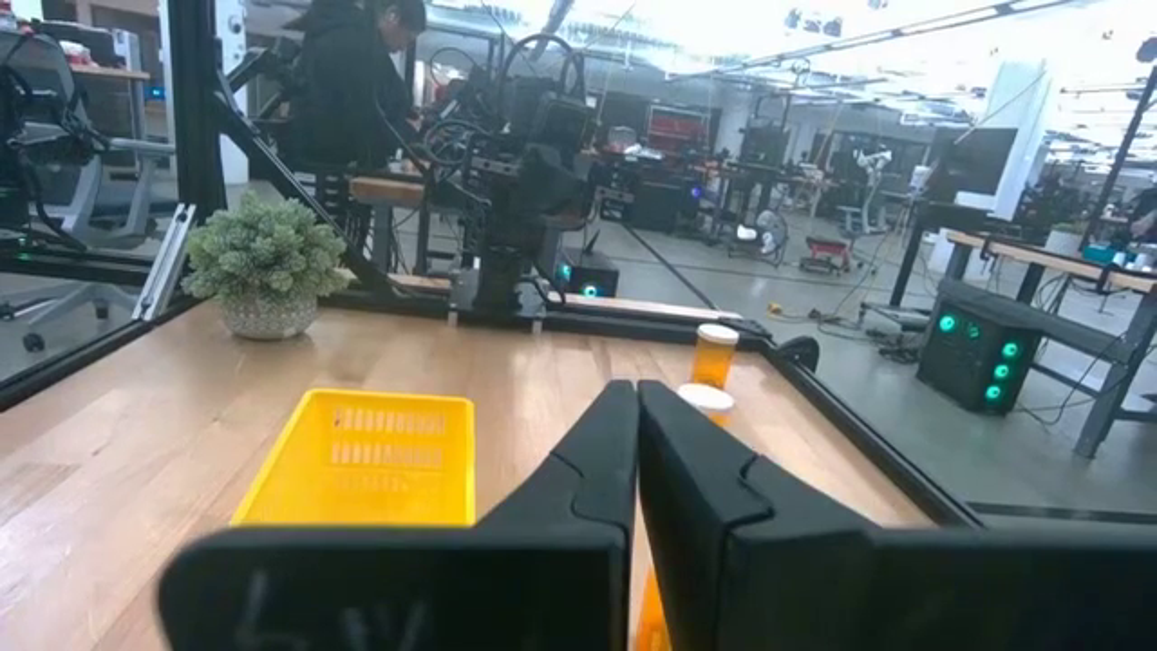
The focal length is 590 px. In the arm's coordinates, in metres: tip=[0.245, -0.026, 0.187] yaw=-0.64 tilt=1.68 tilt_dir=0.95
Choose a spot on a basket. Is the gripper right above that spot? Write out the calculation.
Basket: pixel (376, 451)
Going straight down, the gripper lands: below the picture
Error right in the picture: about -0.128 m
Error up in the picture: about 0.272 m
Picture right, in the arm's axes = (cos(yaw), sin(yaw)) = (cos(-0.64), sin(-0.64)) = (0.802, -0.597)
Picture up, in the arm's axes = (-sin(yaw), cos(yaw)) = (0.597, 0.802)
Move = error right * picture right + error up * picture up = -0.128 * (0.802, -0.597) + 0.272 * (0.597, 0.802) = (0.060, 0.295) m
Target = tip + move = (0.245, -0.026) + (0.060, 0.295) = (0.305, 0.269) m
Length of the move = sqrt(0.060^2 + 0.295^2) = 0.301 m
Lined up (within 0.02 m)? 0.301 >= 0.02, so no
